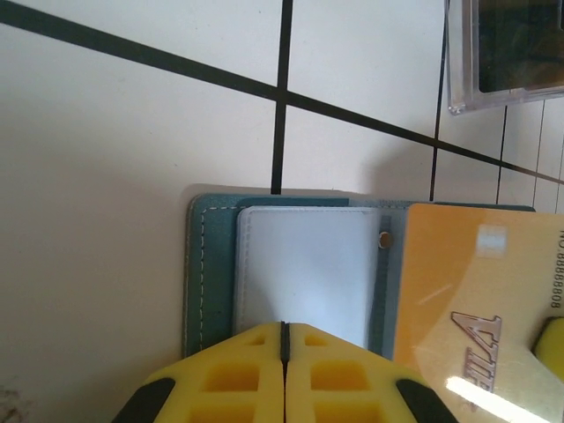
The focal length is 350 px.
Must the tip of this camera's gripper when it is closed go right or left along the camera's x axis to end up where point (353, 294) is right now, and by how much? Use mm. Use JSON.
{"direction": "right", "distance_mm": 25}

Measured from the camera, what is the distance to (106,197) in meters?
0.070

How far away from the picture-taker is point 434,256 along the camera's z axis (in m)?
0.117

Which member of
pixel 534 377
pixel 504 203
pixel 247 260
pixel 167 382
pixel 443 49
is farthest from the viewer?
pixel 504 203

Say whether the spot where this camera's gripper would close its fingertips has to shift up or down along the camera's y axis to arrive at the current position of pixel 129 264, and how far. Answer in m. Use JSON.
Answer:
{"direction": "up", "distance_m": 0.023}

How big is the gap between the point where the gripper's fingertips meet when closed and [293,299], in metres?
0.014

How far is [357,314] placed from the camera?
0.413 feet

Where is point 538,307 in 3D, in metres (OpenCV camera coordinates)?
(0.082, 0.030, 0.110)

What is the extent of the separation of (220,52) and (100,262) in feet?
0.182

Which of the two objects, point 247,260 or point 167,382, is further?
point 247,260

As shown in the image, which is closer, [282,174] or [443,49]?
[282,174]

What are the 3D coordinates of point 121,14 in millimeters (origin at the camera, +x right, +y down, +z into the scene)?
(-32, -40, 69)

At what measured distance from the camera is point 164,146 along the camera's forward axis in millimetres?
77

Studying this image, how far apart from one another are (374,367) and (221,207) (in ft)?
0.163

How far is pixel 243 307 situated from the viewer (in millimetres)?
94

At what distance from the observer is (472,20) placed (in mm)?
168

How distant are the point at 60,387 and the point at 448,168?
17.9 centimetres

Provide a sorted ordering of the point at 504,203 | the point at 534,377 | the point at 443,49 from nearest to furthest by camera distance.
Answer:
1. the point at 534,377
2. the point at 443,49
3. the point at 504,203

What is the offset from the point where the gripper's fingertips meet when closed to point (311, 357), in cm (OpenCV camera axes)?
(0.5, -0.5, -2.3)

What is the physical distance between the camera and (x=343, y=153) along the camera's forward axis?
11.9cm

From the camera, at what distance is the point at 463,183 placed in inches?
7.55

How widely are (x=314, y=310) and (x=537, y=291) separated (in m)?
0.071

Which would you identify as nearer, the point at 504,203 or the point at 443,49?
the point at 443,49

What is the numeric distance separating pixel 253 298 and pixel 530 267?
8.8 cm

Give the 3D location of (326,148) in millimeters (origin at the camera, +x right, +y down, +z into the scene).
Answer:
(15, -21, 113)

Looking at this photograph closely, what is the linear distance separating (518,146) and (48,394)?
305 mm

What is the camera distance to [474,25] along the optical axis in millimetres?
169
